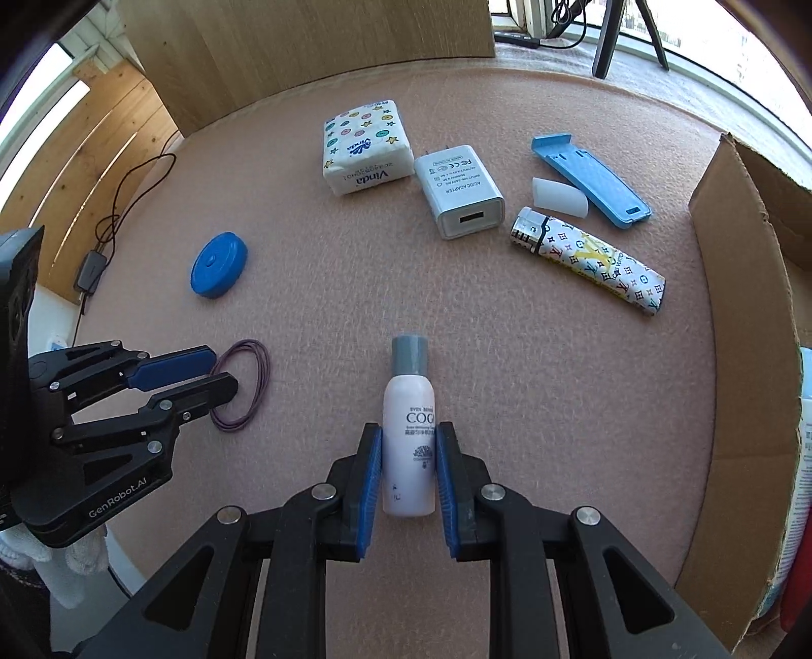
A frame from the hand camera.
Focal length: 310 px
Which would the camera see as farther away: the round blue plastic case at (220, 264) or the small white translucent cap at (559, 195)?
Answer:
round blue plastic case
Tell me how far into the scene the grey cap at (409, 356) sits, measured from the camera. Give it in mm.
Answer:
123
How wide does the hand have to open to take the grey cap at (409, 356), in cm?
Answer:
1.4
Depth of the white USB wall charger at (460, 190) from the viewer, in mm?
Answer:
133
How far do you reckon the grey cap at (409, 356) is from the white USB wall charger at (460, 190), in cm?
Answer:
8.2
